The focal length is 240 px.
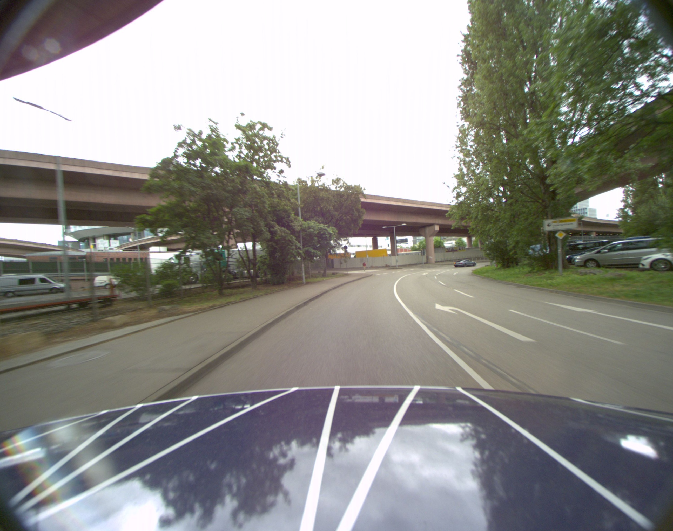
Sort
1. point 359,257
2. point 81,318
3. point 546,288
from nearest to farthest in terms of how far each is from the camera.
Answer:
point 81,318, point 546,288, point 359,257

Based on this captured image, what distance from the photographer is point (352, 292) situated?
45.0 feet

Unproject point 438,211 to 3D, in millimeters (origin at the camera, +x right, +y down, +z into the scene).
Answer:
(24656, -13808, 57938)

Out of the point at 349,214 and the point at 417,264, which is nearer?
the point at 349,214

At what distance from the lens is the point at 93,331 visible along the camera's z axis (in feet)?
22.7

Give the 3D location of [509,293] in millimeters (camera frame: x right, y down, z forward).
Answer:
(8467, 1249, 11668)

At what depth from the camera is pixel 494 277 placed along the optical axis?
17.9 metres

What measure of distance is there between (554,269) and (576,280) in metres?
5.60

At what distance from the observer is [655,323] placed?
19.5ft

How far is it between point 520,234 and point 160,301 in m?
21.9

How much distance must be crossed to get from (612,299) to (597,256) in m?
10.9

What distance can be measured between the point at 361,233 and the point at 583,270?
205ft

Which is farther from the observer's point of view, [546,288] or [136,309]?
[546,288]

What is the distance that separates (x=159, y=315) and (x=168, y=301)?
454cm

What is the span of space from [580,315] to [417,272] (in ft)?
83.7

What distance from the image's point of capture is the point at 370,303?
9.99m

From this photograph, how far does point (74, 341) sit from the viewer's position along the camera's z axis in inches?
231

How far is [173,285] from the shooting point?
13031mm

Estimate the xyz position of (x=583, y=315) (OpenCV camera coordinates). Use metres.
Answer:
(7.13, 1.39, 6.85)

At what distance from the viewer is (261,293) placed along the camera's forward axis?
13.7m

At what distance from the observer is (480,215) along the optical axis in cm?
1959

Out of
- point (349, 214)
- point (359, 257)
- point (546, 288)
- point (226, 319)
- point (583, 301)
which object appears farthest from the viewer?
point (359, 257)
